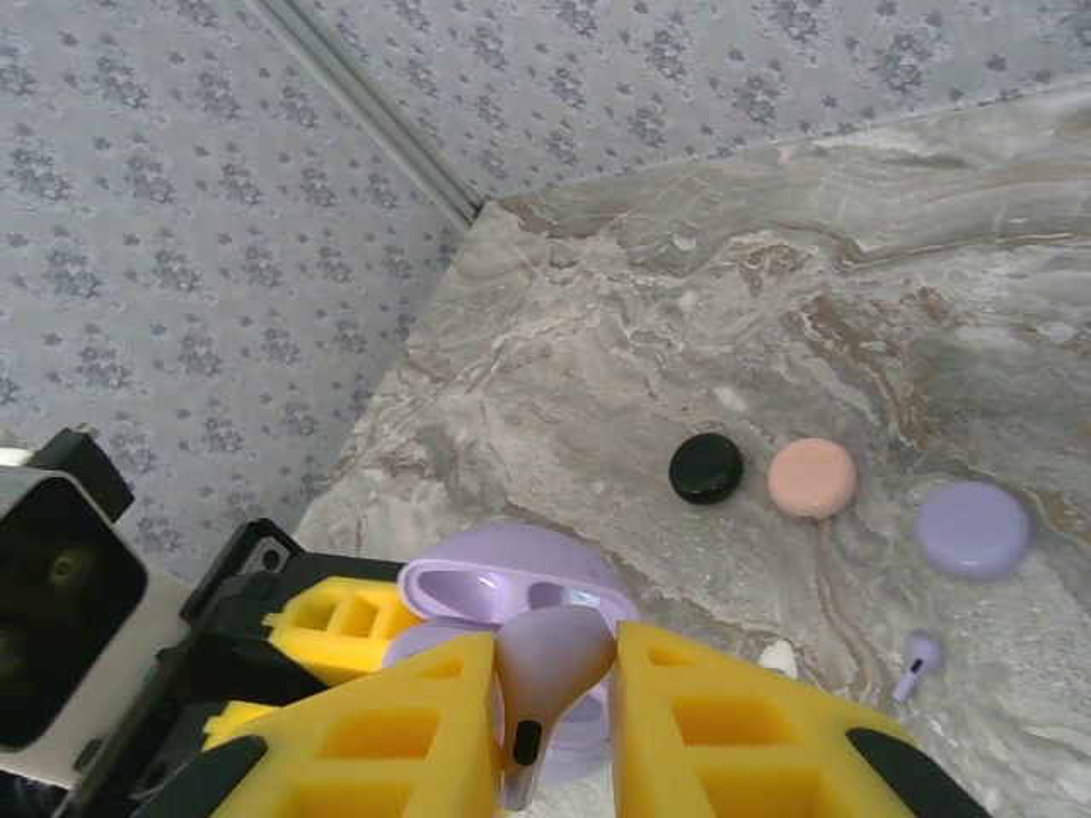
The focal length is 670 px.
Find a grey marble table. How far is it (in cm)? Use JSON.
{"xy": [684, 307], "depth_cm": 53.8}
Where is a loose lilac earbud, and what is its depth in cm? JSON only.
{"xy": [916, 662], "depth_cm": 31.2}
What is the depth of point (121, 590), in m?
0.148
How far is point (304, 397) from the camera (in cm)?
76.7
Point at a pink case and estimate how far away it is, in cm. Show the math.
Location: (812, 478)
Edge pixels: (767, 478), (856, 478)
Apparent size = 856 - 767 = 89 px
Actual size ≈ 4.8 cm
Depth = focal length * actual size / apparent size = 670 * 4.8 / 89 = 36.1 cm
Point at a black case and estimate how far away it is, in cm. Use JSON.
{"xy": [706, 467], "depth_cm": 42.4}
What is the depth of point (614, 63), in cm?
60.0
